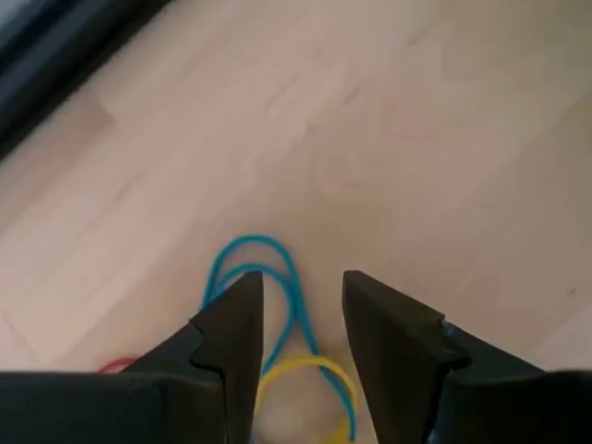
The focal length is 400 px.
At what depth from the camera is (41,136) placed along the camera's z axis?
0.133 metres

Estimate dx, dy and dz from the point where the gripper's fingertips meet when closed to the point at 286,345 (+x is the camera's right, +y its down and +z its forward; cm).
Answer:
(-0.5, 2.0, 1.8)

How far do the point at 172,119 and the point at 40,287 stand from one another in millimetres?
74

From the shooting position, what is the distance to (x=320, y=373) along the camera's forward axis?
0.127 m

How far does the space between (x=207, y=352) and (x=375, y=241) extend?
0.258 ft

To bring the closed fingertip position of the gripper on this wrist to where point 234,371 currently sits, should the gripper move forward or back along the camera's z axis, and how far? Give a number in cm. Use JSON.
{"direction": "back", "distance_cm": 4.5}

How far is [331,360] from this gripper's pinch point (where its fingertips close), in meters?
0.030

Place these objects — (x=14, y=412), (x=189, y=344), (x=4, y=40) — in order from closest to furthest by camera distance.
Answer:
1. (x=14, y=412)
2. (x=189, y=344)
3. (x=4, y=40)

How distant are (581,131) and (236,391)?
0.128 metres

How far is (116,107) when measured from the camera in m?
0.133

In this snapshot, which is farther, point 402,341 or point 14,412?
point 402,341

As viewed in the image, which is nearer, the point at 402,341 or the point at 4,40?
the point at 402,341

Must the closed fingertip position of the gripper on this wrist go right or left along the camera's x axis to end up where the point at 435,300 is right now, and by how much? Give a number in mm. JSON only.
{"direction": "right", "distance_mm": 42}

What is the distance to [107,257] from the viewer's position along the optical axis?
0.430ft

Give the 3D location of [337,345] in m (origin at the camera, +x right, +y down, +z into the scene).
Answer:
(0.013, 0.039, 0.128)

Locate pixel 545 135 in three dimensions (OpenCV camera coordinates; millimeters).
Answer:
(76, -27, 128)

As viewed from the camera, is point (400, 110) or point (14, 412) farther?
point (400, 110)

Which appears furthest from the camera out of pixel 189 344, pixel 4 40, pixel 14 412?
pixel 4 40

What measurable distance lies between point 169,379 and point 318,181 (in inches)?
3.95

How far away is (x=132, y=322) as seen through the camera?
130mm

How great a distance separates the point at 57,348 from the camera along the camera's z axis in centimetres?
13.0

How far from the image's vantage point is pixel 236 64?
0.433 ft

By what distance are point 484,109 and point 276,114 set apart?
0.065 metres

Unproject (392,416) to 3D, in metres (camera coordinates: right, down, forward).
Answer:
(0.018, 0.037, 0.077)

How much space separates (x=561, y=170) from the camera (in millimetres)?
128

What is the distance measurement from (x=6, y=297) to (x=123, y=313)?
0.144 feet

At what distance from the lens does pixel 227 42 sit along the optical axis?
0.132m
